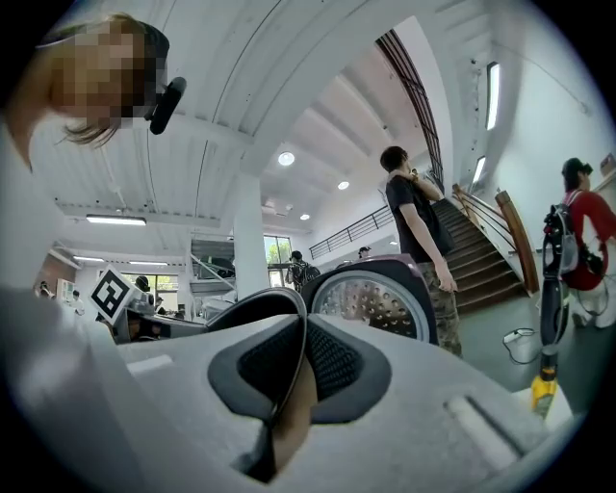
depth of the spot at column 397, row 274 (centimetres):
18.6
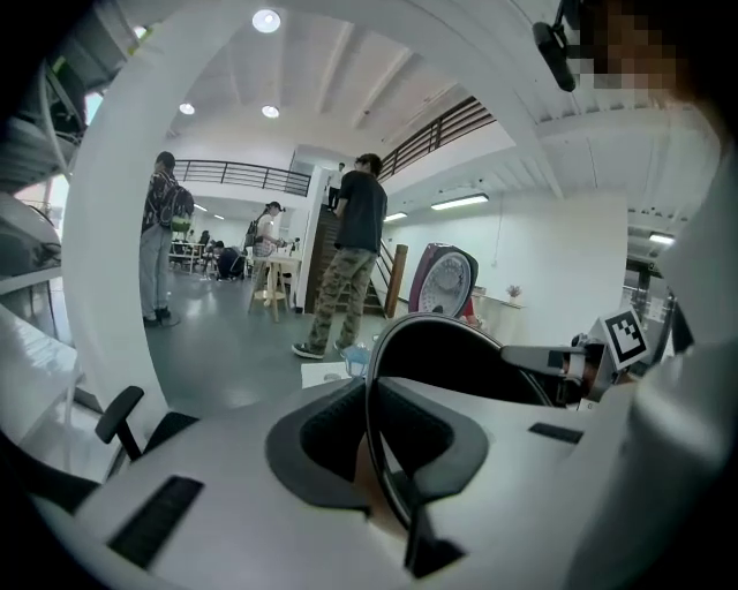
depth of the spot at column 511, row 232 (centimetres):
222.4
